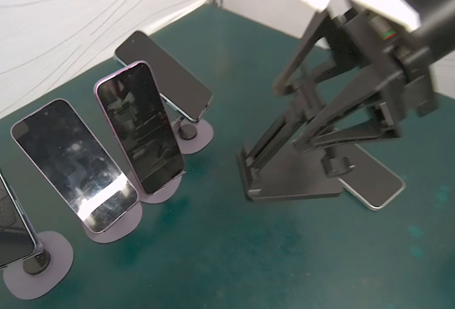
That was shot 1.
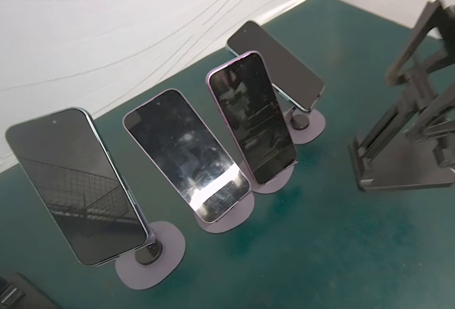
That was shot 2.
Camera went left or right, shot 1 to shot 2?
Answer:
left
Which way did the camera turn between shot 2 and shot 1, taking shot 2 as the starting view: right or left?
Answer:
right
